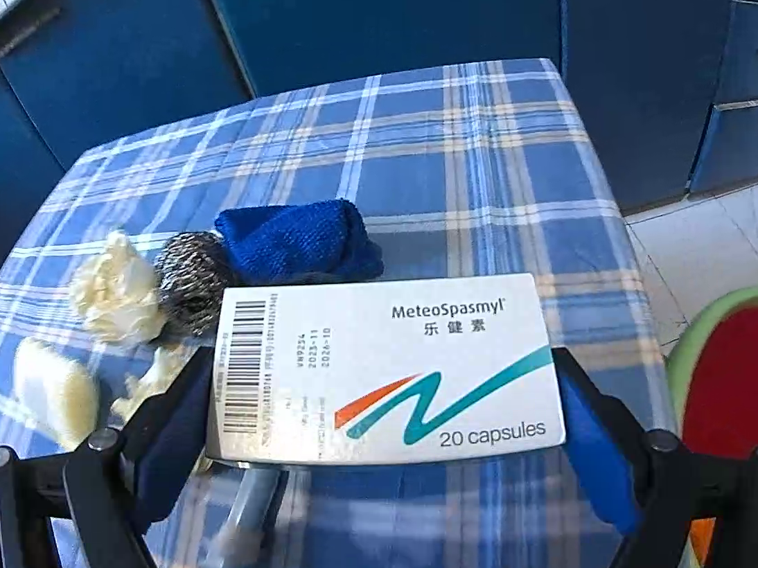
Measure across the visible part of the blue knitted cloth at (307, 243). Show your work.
Actual size ≈ 7.1 cm
Edge pixels: (227, 251), (368, 238)
Size in pixels = √((368 − 227)² + (251 − 238)²) = 142 px
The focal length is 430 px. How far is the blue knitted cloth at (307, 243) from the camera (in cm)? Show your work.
Depth = focal length × actual size ÷ size in pixels = 430 × 7.1 ÷ 142 = 21.5 cm
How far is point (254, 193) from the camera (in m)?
0.289
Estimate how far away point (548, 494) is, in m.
0.129
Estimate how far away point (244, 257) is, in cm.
20.1
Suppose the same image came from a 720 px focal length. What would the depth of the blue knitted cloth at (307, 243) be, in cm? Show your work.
Depth = focal length × actual size ÷ size in pixels = 720 × 7.1 ÷ 142 = 36.0 cm
